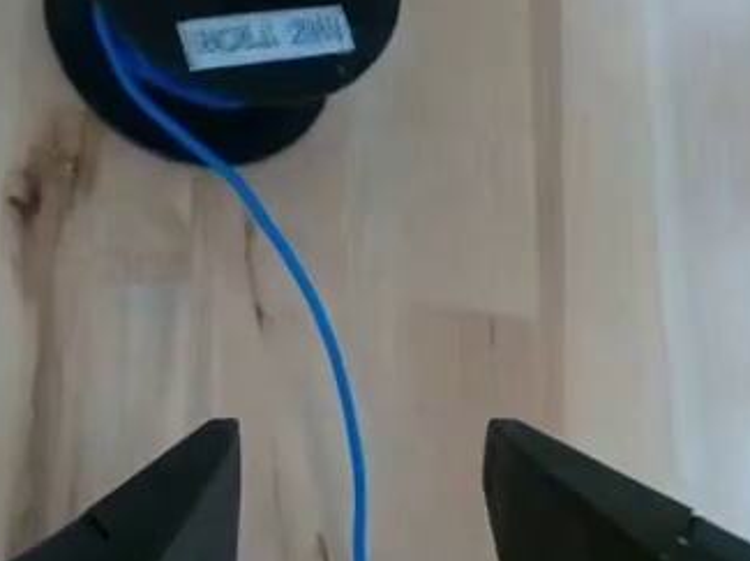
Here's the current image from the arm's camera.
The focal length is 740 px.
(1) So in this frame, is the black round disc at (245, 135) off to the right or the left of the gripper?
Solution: left
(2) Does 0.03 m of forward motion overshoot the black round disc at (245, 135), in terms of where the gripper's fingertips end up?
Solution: no
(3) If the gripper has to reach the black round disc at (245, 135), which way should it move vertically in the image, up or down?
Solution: up
